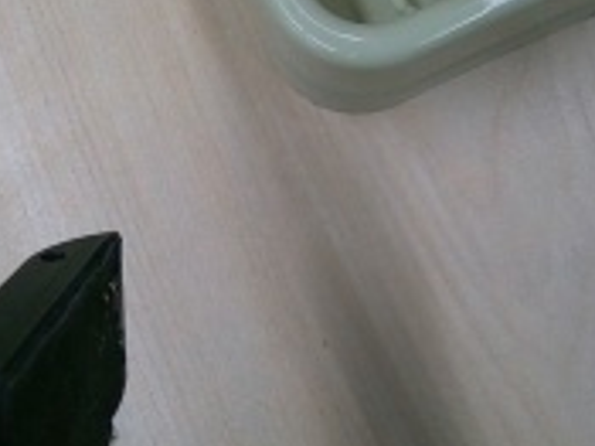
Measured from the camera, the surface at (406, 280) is 16.0cm away.
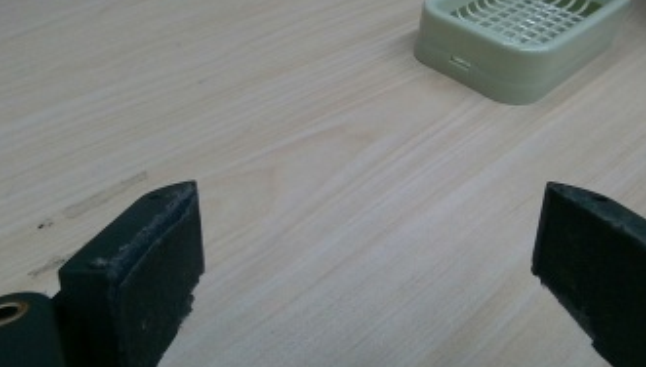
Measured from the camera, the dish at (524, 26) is 26.7cm away.
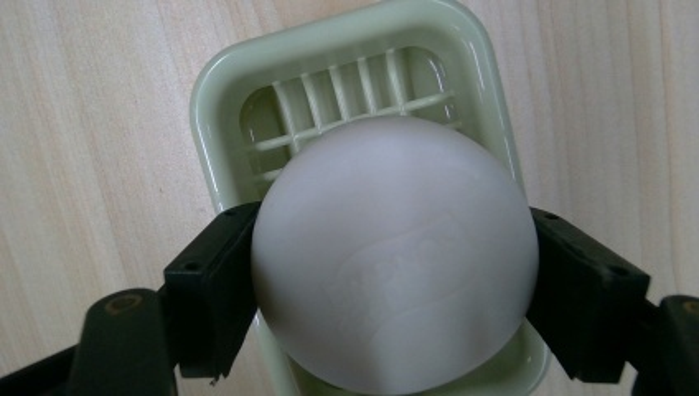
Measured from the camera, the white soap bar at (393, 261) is 6.6cm away.
